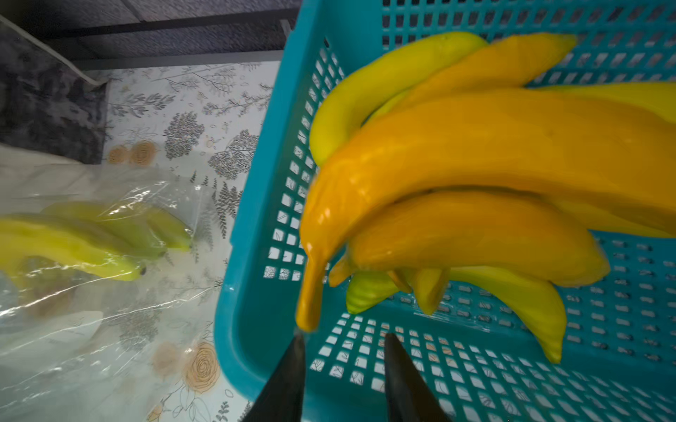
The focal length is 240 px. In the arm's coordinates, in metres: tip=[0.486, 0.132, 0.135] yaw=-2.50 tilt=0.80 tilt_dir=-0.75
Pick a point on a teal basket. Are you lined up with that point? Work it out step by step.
Teal basket: pixel (256, 219)
Where the gripper would land if lowered vertically: (362, 326)
Error right in the image ~ -0.050 m
Error up in the image ~ 0.056 m
Image right, in the arm's axes = (cos(yaw), sin(yaw)) = (cos(-2.50), sin(-2.50)) = (-0.801, -0.598)
Image up, in the arm's axes = (-sin(yaw), cos(yaw)) = (0.598, -0.801)
Move = error right * image right + error up * image up = -0.050 * (-0.801, -0.598) + 0.056 * (0.598, -0.801) = (0.074, -0.015) m
New position = tip + move = (0.486, 0.132) + (0.074, -0.015) = (0.560, 0.117) m
Distance to move = sqrt(0.074**2 + (-0.015)**2) = 0.076 m
Lined up (within 0.02 m)? 0.076 >= 0.02, so no
